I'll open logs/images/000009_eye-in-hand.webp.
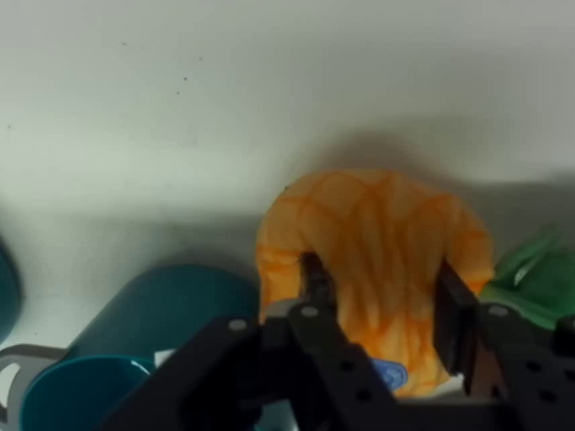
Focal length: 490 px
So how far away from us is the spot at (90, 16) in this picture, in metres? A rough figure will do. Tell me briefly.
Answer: 0.21 metres from the camera.
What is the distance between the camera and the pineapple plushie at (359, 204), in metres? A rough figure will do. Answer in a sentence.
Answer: That's 0.17 metres.
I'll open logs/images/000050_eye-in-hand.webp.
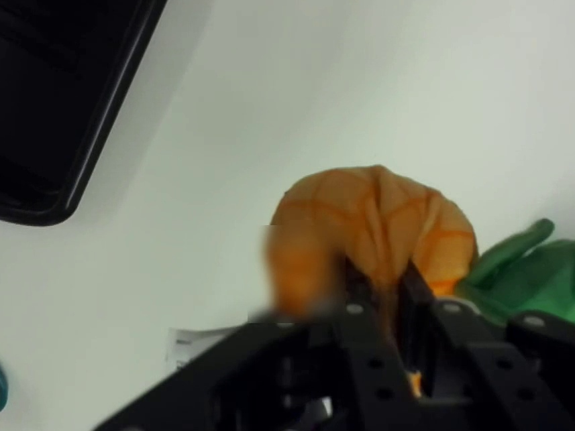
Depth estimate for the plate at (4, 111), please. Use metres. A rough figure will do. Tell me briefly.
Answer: Approximately 0.36 metres.
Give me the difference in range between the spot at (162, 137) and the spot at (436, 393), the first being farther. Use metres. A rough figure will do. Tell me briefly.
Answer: By about 0.25 metres.
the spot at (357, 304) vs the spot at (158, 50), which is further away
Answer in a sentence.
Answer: I'd go with the spot at (158, 50).
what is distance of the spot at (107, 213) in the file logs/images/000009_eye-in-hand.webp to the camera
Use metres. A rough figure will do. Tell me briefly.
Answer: 0.25 metres or so.
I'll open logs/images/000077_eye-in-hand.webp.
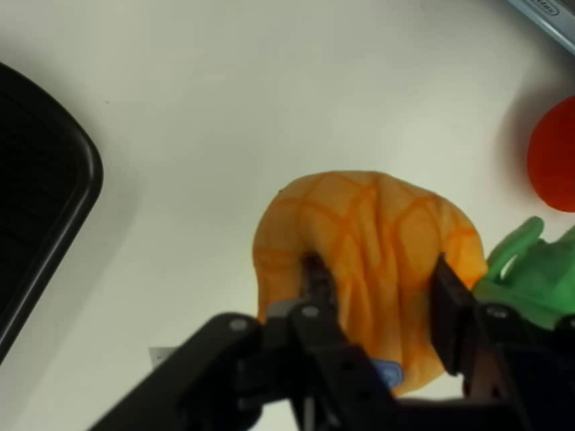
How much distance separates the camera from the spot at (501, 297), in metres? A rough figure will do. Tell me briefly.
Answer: 0.16 metres or so.
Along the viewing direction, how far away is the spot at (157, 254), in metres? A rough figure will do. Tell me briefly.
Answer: Roughly 0.34 metres.
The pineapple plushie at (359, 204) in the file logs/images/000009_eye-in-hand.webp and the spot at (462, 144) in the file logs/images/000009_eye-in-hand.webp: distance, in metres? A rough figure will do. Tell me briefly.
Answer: Best guess: 0.06 metres.
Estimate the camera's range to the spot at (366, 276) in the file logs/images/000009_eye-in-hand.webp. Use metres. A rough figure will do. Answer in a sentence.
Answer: Its depth is about 0.16 metres.
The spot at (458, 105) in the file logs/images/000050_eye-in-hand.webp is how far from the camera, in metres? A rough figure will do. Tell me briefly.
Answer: Looks like 0.35 metres.
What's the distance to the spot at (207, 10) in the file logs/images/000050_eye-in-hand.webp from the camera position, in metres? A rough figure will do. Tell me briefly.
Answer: Maybe 0.33 metres.
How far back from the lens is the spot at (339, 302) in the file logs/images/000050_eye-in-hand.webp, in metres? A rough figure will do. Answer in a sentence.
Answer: The camera is 0.14 metres from the spot at (339, 302) in the file logs/images/000050_eye-in-hand.webp.
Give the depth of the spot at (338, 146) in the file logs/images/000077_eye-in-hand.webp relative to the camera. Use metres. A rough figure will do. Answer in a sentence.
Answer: I'd say 0.35 metres.
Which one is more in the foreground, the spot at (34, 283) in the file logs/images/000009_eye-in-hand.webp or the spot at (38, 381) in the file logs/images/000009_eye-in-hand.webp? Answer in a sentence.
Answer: Pretty sure it's the spot at (38, 381) in the file logs/images/000009_eye-in-hand.webp.
